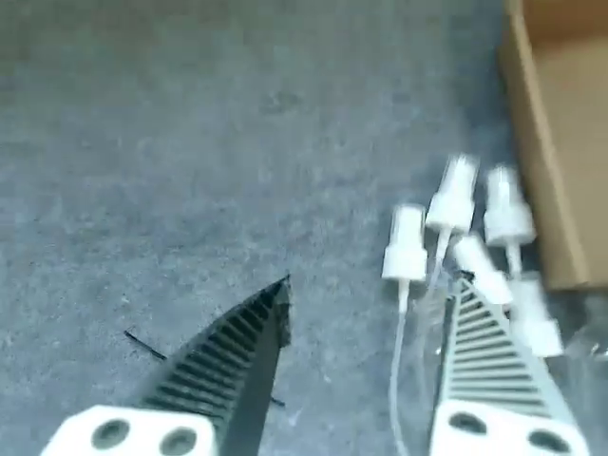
Give the depth of point (93, 342) relative to the camera. No need to be exact. Tell me briefly.
Answer: The camera sees point (93, 342) at a depth of 27 cm.
How far away does the spray tops at (453, 201) sit from the point where this was shot? No need to be exact. Tell me briefly.
Answer: The z-distance from the camera to the spray tops at (453, 201) is 23 cm.
From the camera, how far is point (20, 20)? No need to be exact. Tell me briefly.
Answer: Point (20, 20) lies at roughly 35 cm from the camera.
Please tell me whether point (15, 225) or point (604, 143) is farther from the camera. Tell me briefly.
Answer: Checking point (15, 225) against point (604, 143), the farther from the camera turns out to be point (15, 225).
Tell me the distance from the viewpoint to point (38, 318). No need to be exact. Tell me briefly.
Answer: The z-distance from the camera to point (38, 318) is 29 cm.
